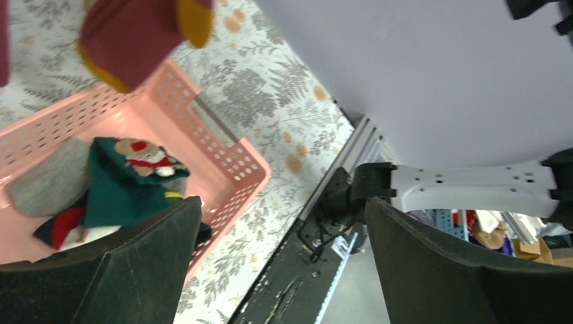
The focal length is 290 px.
Answer left or right: which side of the bear located at (x=128, y=182) is the hand on in the photo?
right

State which side of the image the pink basket located at (x=223, y=148) should be moved toward to align with the gripper.
right

